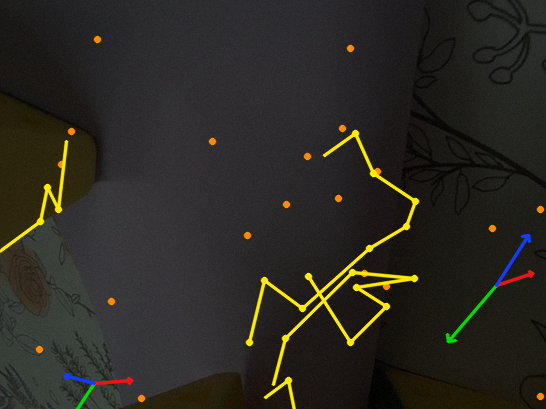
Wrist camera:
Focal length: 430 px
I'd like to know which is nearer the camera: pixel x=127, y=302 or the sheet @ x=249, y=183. The sheet @ x=249, y=183
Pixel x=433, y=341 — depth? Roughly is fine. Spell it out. Eight centimetres
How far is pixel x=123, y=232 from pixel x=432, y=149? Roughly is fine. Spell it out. Eight centimetres
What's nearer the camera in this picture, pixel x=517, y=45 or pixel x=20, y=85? Pixel x=517, y=45
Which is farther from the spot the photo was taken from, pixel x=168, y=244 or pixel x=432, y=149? Pixel x=168, y=244
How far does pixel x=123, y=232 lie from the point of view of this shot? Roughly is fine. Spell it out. Eleven centimetres
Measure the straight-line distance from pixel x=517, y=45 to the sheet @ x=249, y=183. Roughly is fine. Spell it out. Five centimetres
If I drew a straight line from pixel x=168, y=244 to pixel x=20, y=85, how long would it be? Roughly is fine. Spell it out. Five centimetres
